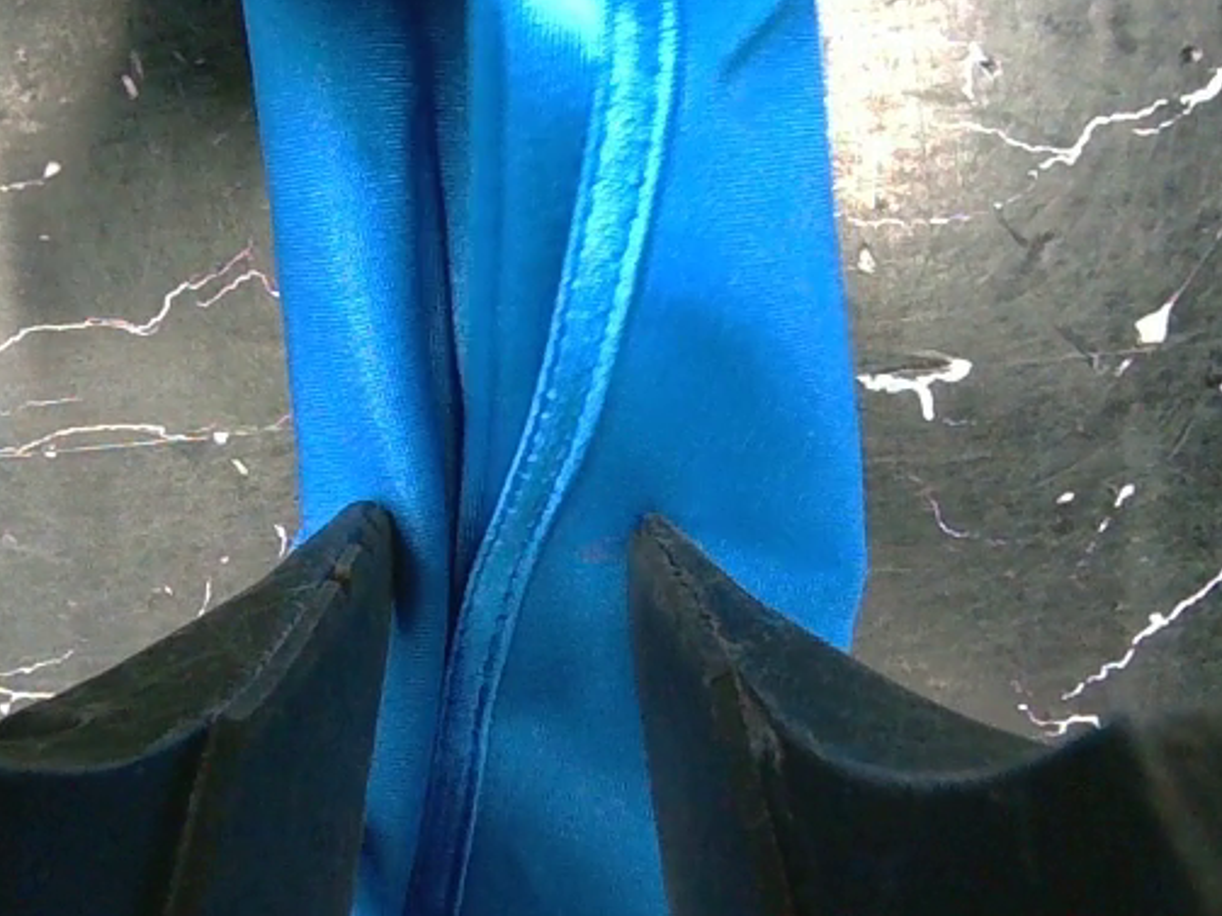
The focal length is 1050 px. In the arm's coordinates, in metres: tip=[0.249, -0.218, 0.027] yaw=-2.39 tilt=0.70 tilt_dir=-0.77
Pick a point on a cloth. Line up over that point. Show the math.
Cloth: pixel (538, 112)
Spot straight below the gripper: (506, 528)
Offset right in the image ≈ 0.005 m
Offset up in the image ≈ 0.054 m
Image right, in the arm's axes = (cos(yaw), sin(yaw)) = (cos(-2.39), sin(-2.39)) = (-0.731, -0.683)
Image up, in the arm's axes = (-sin(yaw), cos(yaw)) = (0.683, -0.731)
Move = offset right × image right + offset up × image up = 0.005 × (-0.731, -0.683) + 0.054 × (0.683, -0.731) = (0.033, -0.043) m
New position = tip + move = (0.249, -0.218) + (0.033, -0.043) = (0.282, -0.261) m
Distance to move = √(0.033² + (-0.043)²) = 0.054 m
Lined up to begin with (within 0.02 m)? 0.054 ≥ 0.02, so no
